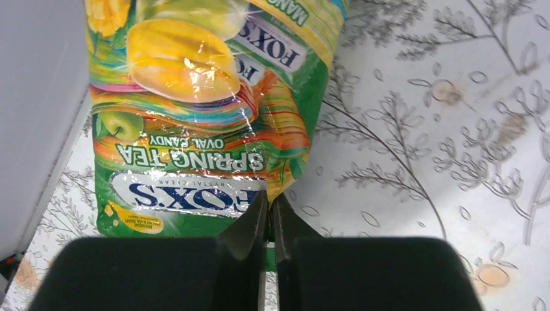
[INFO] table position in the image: <421, 162>
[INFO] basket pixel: Can't see any basket.
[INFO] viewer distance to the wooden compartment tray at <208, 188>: No wooden compartment tray in view.
